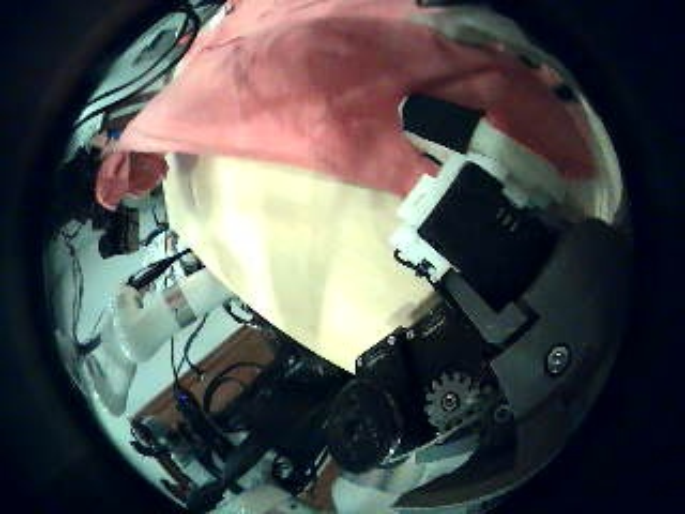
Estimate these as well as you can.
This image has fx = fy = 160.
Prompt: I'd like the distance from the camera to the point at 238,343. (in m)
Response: roughly 1.259 m

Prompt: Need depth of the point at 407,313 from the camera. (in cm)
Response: roughly 9.6 cm

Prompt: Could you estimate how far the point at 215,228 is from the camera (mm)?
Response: roughly 188 mm

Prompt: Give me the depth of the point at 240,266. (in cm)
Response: roughly 18.7 cm

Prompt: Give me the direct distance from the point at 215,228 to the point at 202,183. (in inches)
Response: roughly 2.6 in

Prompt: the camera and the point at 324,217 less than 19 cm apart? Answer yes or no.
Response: yes

